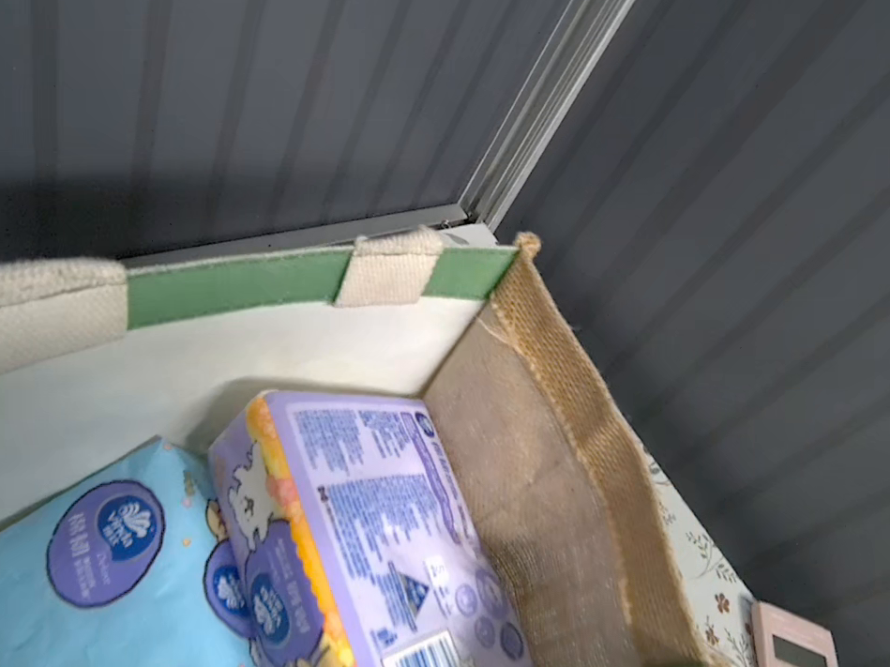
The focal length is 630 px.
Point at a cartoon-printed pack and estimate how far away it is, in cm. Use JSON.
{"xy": [350, 576], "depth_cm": 22.5}
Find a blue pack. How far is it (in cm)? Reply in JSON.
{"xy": [82, 603], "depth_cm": 23.1}
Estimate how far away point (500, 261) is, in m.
0.268
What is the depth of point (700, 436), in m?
0.619
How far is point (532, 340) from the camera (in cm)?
26.9
